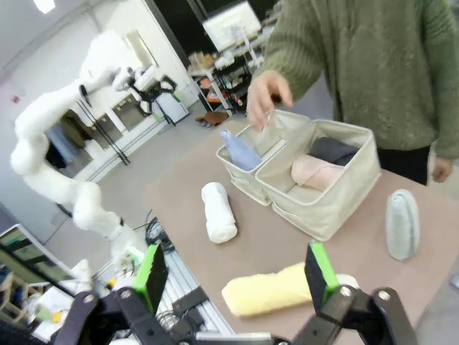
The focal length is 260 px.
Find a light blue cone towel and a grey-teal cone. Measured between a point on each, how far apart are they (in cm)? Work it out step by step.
Light blue cone towel: pixel (240, 152), depth ≈ 83.2 cm
Grey-teal cone: pixel (401, 222), depth ≈ 40.1 cm
Offset in the image plane ≈ 32.6 cm
Depth offset = 83.2 - 40.1 = 43.1 cm
Distance = √(offset in the image plane² + depth offset²) = √(32.6² + 43.1²) = 54.0 cm
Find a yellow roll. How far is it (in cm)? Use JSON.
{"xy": [276, 290], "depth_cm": 50.0}
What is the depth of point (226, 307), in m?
0.60
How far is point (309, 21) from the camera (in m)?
0.60
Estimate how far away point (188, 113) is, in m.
4.36
